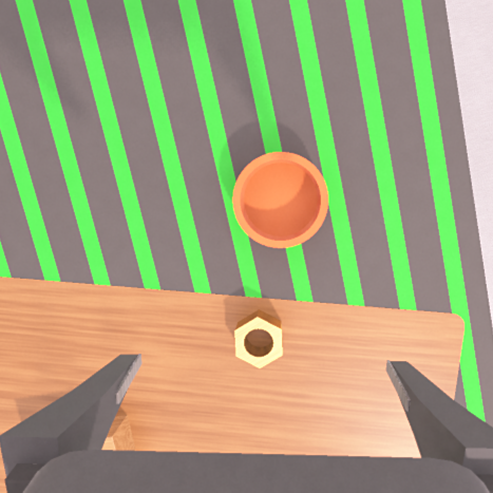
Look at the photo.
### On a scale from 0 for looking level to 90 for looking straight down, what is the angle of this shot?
Roughly 80°

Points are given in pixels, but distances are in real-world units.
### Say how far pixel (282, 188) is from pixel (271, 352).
Roughly 11.3 cm

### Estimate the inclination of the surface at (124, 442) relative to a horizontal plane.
Roughly 90°

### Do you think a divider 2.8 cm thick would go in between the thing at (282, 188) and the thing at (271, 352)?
Yep

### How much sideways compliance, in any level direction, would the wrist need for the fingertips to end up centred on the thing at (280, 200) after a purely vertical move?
Roughly 6.8 cm

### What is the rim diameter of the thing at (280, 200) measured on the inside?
Roughly 5.2 cm

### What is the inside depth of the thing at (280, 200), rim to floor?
Roughly 1.8 cm

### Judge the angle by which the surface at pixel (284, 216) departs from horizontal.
Roughly 0°

